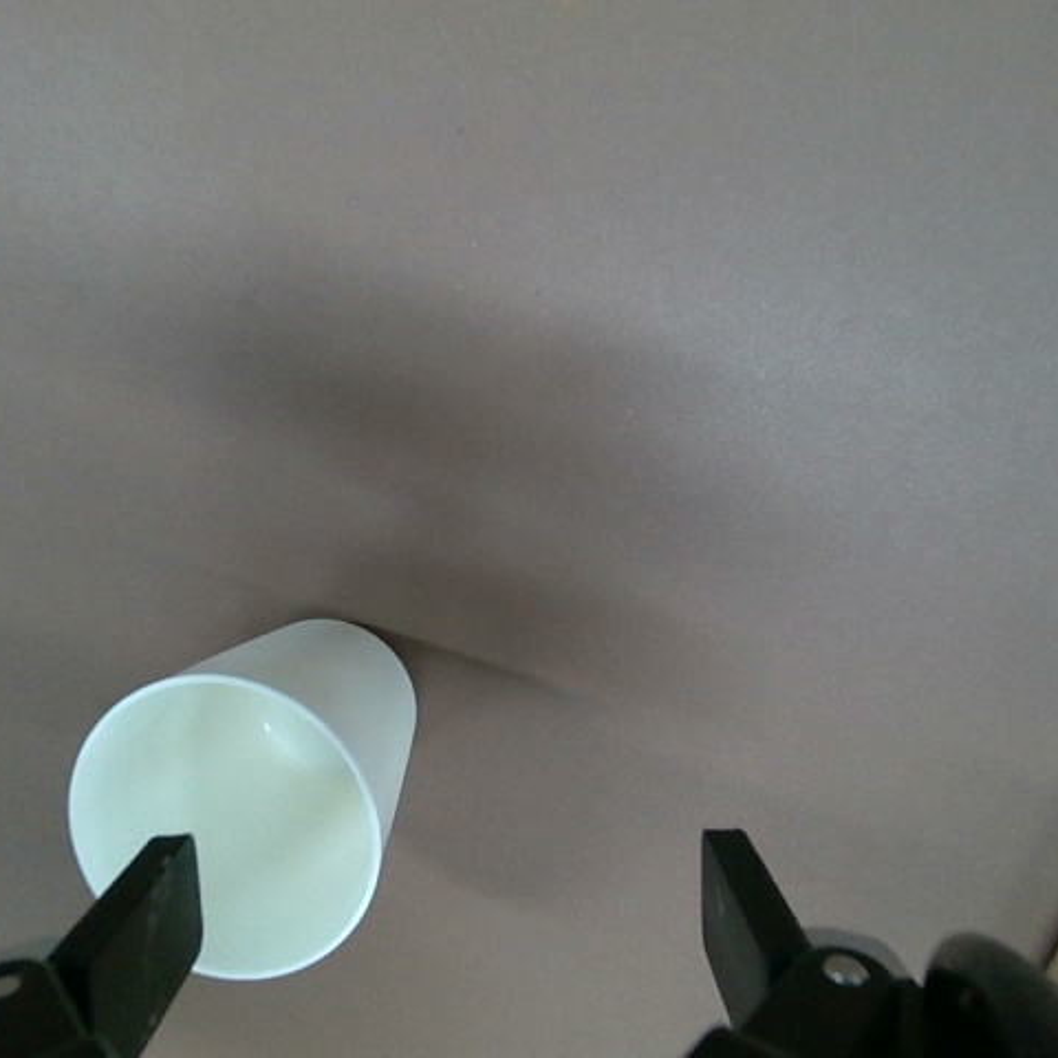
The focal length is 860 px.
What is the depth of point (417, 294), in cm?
24.3
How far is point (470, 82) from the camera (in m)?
0.231
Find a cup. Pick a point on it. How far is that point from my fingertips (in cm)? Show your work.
Where the fingertips would meet: pixel (449, 843), depth ~ 16.4 cm
Cup: pixel (250, 818), depth ~ 24.3 cm
Ahead = object depth - fingertip depth = 24.3 - 16.4 = 7.9 cm
Right of the fingertips ~ -6.2 cm
Down from the fingertips ~ 2.2 cm
Straight-line distance = sqrt(ahead**2 + right**2 + down**2) = sqrt(7.9**2 + (-6.2)**2 + 2.2**2) = 10.3 cm
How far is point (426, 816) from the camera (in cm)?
27.3
